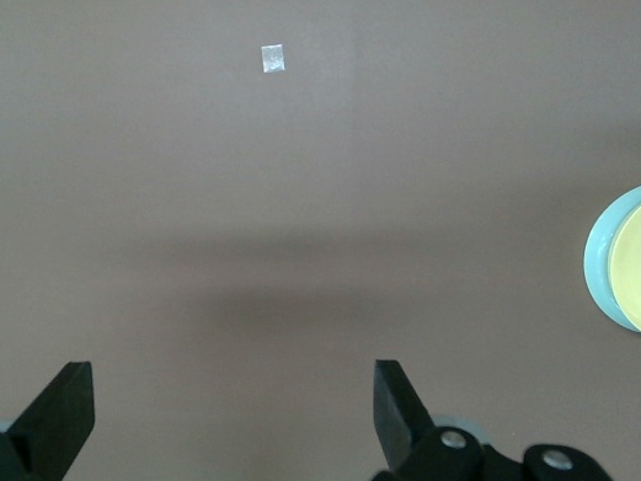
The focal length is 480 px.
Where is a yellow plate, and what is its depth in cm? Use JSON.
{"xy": [633, 246], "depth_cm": 51.7}
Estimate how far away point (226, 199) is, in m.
0.57
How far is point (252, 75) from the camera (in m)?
0.55
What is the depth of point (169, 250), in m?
0.58
